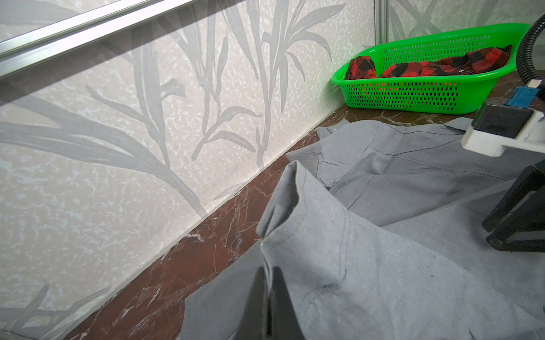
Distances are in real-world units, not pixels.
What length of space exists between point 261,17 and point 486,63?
513 millimetres

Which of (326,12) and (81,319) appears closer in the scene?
(81,319)

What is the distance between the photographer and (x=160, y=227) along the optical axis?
1.520 feet

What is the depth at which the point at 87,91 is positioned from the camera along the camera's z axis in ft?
1.060

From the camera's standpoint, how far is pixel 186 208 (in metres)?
0.486

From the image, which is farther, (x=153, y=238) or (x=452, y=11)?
(x=452, y=11)

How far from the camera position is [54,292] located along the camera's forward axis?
38.0cm

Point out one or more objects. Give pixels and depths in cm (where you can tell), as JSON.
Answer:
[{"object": "green basket", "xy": [413, 97], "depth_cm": 45.7}, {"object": "shirt", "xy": [368, 265]}]

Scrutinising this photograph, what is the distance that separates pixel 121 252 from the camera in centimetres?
43.0

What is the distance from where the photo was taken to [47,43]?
0.870 ft

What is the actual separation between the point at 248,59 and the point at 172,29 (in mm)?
166

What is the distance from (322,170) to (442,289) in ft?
0.751

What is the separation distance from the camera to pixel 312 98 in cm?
61.6

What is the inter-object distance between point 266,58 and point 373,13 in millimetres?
467

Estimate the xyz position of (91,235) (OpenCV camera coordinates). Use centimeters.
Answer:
(-36.6, 12.6, 38.8)

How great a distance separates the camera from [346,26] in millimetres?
606

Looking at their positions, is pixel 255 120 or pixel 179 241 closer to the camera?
pixel 179 241

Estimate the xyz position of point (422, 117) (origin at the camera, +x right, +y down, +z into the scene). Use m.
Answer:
(0.370, -0.118, 0.467)
